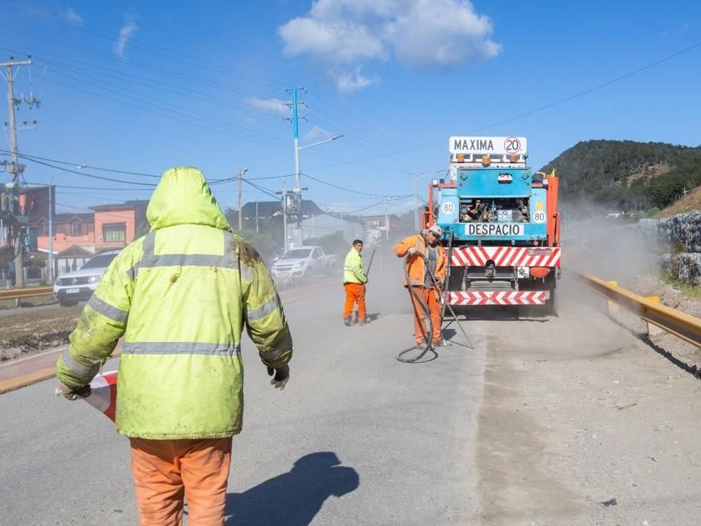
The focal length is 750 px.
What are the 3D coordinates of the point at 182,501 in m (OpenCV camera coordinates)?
(-0.72, 1.03, 3.24)

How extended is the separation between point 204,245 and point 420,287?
7.71m

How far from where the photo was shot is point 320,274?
1392 inches

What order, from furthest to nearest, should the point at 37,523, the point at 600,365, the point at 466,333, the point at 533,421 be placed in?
1. the point at 466,333
2. the point at 600,365
3. the point at 533,421
4. the point at 37,523

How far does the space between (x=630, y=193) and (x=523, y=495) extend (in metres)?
40.1

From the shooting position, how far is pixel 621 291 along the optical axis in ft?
40.3

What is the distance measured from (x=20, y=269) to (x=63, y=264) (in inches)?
1029

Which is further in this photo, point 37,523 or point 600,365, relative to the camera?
point 600,365

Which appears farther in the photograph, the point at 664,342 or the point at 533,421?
the point at 664,342

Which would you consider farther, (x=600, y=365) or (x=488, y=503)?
(x=600, y=365)

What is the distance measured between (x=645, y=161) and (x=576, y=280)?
112 ft

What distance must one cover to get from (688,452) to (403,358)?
4808 millimetres

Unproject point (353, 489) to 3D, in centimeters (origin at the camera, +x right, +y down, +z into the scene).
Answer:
(2, 148, 487)

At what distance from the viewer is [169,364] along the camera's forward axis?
3016 millimetres

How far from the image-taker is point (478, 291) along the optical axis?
13853 mm

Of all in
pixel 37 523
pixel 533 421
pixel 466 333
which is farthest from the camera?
pixel 466 333

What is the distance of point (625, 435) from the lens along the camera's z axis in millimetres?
5959

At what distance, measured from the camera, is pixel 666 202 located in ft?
116

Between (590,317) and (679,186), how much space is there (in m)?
22.9

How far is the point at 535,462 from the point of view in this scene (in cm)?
539

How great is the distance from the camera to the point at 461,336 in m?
12.4

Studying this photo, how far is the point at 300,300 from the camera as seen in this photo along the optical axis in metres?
21.4

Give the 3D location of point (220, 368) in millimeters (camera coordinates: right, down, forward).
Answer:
(-529, 432, 3067)
